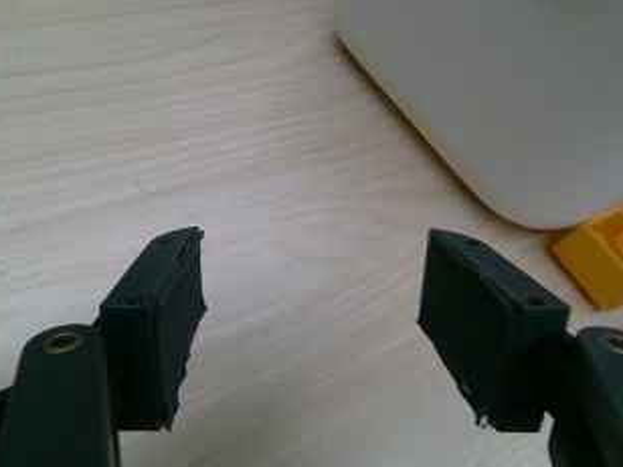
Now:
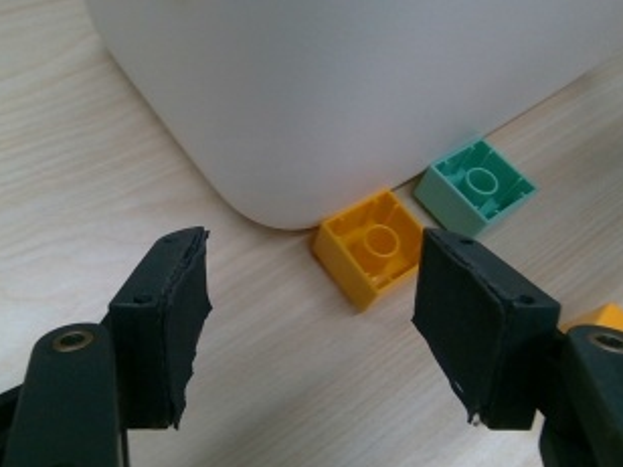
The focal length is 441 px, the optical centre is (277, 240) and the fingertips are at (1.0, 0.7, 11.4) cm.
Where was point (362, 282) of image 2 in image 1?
out of view
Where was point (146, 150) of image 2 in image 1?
[387, 140]
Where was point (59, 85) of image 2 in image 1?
[298, 71]
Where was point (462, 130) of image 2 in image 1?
out of view
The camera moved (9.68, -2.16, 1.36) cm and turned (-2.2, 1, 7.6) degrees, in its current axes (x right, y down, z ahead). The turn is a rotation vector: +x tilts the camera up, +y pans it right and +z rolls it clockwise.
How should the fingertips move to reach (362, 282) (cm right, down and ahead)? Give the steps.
In image 1: out of view, so can't triangulate
Estimated depth ~ 14.7 cm
Right of the camera = (x - centre x) * depth / focal length = (362 - 277) * 14.7 / 441 = 2.8 cm
Down from the camera = (y - centre y) * depth / focal length = (282 - 240) * 14.7 / 441 = 1.4 cm
From the fingertips = (right, down, depth) - fingertips = (2.8, 1.4, 14.7) - (1.0, 0.7, 11.4) = (1.8, 0.7, 3.3) cm
Would the fingertips close on that exact spot? no
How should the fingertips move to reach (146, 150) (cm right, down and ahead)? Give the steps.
In image 1: (387, 140)
Lens distortion: small
With the camera's turn undone = (387, 140) rotated by (2.2, -1, -7.6) degrees = (365, 109)
Disparity in x = 365 - 146 = 219 px
Pixels from centre = 365 - 277 = 88 px
Depth = (focal length * move right - pixels from centre * move ahead) / disparity = (441 * 9.68 - 88 * 1.36) / 219 = (4268.88 - 119.68) / 219 = 4149.2 / 219 = 18.9 cm
Right of the camera = (x - centre x) * depth / focal length = (146 - 277) * 18.9 / 441 = -5.6 cm
Down from the camera = (y - centre y) * depth / focal length = (150 - 240) * 18.9 / 441 = -3.9 cm
From the fingertips = (right, down, depth) - fingertips = (-5.6, -3.9, 18.9) - (1.0, 0.7, 11.4) = (-6.6, -4.6, 7.5) cm
Would the fingertips close on that exact spot? no
